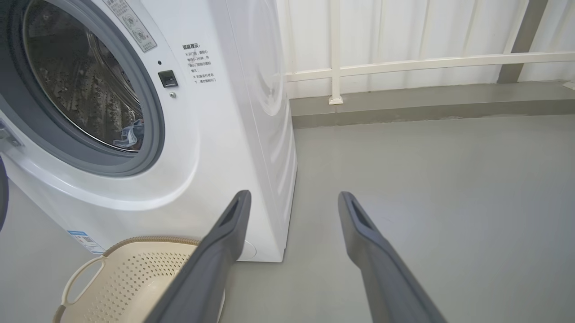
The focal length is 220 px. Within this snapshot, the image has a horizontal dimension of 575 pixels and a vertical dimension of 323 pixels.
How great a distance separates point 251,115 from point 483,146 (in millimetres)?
886

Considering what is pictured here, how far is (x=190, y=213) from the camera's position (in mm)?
449

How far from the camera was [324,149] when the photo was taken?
94.3 cm

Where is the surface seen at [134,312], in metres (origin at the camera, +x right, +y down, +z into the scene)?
(-0.354, 0.353, 0.503)

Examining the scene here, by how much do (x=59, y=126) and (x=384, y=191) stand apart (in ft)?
2.717

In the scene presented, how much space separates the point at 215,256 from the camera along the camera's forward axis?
0.071 metres

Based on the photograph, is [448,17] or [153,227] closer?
[153,227]

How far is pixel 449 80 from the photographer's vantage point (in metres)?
1.103

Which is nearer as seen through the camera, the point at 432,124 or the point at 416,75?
the point at 432,124

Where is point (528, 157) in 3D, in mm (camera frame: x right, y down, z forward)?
(797, -11, 704)

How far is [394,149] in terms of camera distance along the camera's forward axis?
2.847 feet

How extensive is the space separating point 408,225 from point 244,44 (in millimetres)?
565

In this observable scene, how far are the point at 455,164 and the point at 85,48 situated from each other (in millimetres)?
1171

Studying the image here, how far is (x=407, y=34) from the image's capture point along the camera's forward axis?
0.952m

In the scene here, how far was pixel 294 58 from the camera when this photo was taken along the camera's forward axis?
43.19 inches

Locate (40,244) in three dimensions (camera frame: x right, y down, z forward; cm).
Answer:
(-84.3, 28.7, 71.5)

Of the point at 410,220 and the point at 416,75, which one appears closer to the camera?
the point at 410,220

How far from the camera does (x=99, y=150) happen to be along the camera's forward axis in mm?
472

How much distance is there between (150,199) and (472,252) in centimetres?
71.4

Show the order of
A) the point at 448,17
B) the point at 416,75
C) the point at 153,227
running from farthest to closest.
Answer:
1. the point at 416,75
2. the point at 448,17
3. the point at 153,227

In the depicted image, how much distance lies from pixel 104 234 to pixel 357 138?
0.920 metres

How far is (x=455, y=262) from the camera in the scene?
0.479 metres

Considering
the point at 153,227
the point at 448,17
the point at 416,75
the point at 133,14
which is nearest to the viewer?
the point at 133,14
